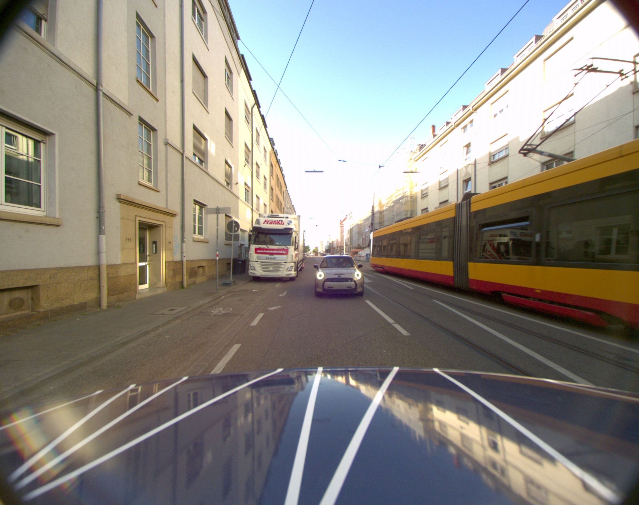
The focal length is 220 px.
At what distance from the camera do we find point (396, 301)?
295 inches

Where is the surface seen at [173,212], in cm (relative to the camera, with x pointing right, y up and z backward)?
(-564, 162, -859)

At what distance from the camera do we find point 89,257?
17.5 feet

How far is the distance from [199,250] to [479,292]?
1128 centimetres

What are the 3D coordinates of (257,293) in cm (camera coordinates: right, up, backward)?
(-263, -159, -928)

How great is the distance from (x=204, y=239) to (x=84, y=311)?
6491 millimetres

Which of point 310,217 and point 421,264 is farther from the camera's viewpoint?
point 310,217

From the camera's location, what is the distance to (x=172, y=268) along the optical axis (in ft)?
27.9

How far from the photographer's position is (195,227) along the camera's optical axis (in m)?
10.6

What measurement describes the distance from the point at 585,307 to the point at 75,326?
1008 cm

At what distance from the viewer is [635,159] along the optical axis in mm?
3503

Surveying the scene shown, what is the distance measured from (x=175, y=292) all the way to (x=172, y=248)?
1.69 meters

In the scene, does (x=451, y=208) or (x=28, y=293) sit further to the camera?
(x=451, y=208)

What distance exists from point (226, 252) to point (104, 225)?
27.1 ft

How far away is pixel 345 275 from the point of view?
763cm

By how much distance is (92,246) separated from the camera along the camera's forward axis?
540 centimetres

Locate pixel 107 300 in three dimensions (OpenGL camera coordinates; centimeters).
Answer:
(-548, -117, -576)

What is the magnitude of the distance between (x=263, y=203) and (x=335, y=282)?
1996 centimetres

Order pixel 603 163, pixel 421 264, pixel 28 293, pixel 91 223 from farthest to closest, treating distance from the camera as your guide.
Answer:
pixel 421 264
pixel 91 223
pixel 28 293
pixel 603 163

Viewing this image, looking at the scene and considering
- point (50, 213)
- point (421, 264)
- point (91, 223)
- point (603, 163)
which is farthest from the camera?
point (421, 264)

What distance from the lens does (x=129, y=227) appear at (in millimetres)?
6494

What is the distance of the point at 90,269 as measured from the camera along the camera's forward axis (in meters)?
5.36

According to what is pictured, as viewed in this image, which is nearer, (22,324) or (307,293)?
(22,324)
